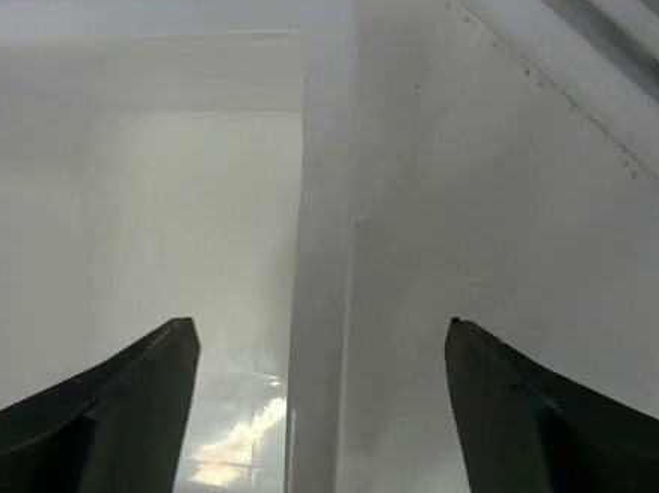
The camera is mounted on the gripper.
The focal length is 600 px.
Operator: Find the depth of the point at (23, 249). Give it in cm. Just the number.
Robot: 18
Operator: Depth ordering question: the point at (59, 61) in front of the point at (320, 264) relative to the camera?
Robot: no
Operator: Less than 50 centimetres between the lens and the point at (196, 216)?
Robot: yes
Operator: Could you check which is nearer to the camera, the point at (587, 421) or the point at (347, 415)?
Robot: point at (587, 421)
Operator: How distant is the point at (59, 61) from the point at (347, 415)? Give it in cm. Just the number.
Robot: 13
